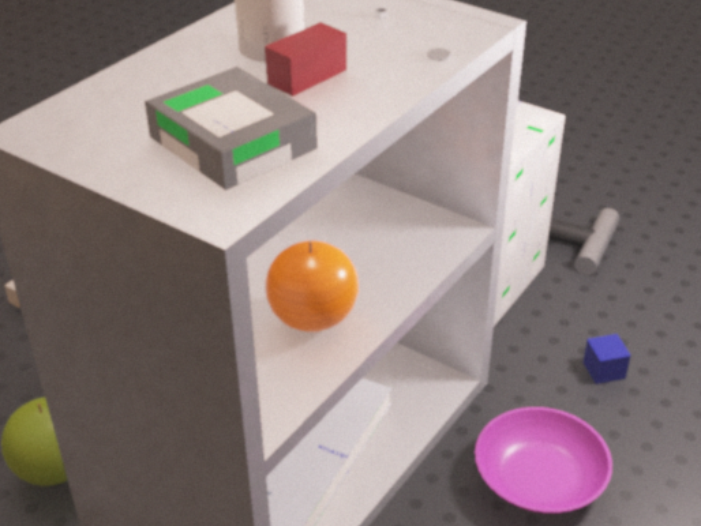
**Guess how far the box seen at (232, 127) is from the lens. (Unit: m)**
0.629

**which is nearer, the point at (532, 89) or the point at (460, 96)**
point at (460, 96)

**Which one is closer to the lens, the point at (216, 514) or the bowl seen at (543, 459), in this image?**
point at (216, 514)

**distance from the bowl seen at (543, 459) to the block seen at (606, 359), in m?**
0.136

**Which is the more faraway one, the block seen at (606, 359) or the point at (102, 488)?**
block seen at (606, 359)

**is the point at (618, 266) more distant from the lens than the point at (341, 293)
Write 1 for yes and 0 for no.**
1

**Give an estimate of the distance between the box seen at (232, 127) and the point at (216, 514). (Unit: m)**
0.298

